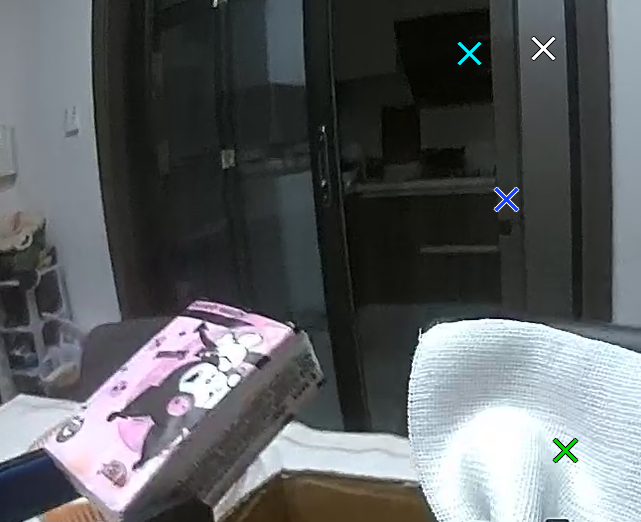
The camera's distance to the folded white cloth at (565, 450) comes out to 0.13 meters.
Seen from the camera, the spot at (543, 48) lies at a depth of 1.40 meters.
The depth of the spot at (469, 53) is 3.35 meters.
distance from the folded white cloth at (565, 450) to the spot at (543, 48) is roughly 1.47 meters
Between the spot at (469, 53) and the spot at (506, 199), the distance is 2.04 meters.
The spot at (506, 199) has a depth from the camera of 1.62 meters.
